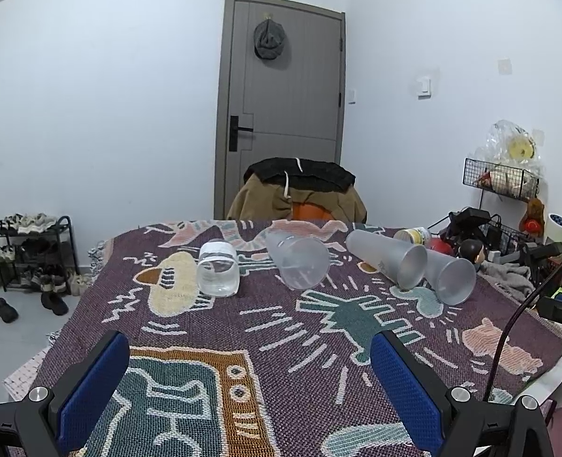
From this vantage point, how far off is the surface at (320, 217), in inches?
51.7 inches.
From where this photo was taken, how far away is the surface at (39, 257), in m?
It's 1.387 metres away.
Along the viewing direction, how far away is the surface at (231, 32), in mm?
1570 millimetres, roughly.
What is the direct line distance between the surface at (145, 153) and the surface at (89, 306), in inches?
Roughly 61.8 inches in a straight line.
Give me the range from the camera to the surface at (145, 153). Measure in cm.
166.5 centimetres, roughly.
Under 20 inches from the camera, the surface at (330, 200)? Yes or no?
no
